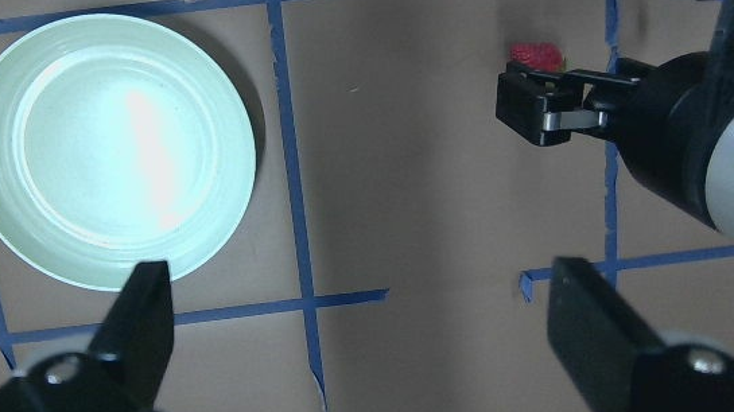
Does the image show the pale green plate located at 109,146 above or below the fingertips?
Above
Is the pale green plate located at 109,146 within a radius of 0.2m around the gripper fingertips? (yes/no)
No
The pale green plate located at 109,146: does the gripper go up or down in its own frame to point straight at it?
Down
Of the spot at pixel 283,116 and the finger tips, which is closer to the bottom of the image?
The finger tips
